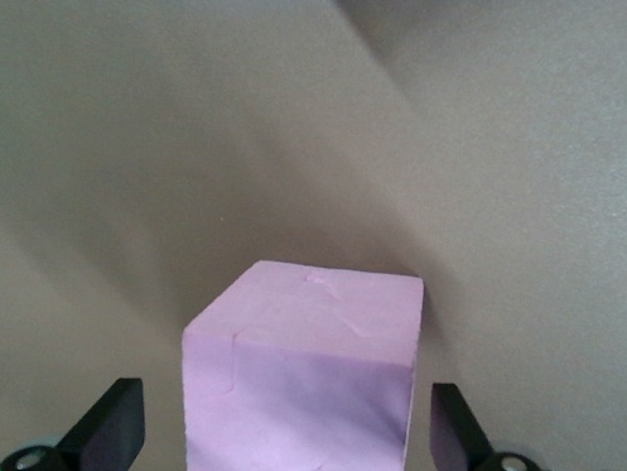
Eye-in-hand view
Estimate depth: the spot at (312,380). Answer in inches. 4.9 in
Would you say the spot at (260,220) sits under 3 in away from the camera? no
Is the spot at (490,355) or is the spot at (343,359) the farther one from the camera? the spot at (490,355)
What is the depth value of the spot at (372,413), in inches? 4.8 in
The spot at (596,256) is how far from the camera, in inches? 6.3 in
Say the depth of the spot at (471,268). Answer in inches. 6.7 in
